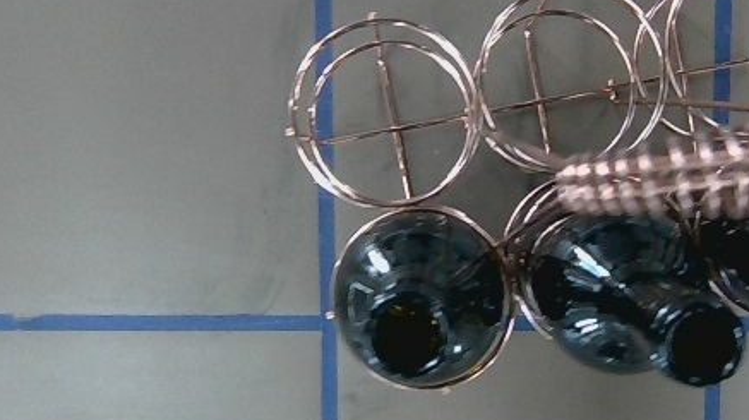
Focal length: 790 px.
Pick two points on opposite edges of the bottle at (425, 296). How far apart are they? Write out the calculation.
Real span ≈ 7.1 cm
Edge pixels: (336, 319), (506, 277)
Span in pixels = √((506 - 336)² + (319 - 277)²) = 175 px
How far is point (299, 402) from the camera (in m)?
0.486
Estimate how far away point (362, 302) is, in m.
0.309
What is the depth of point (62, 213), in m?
0.471
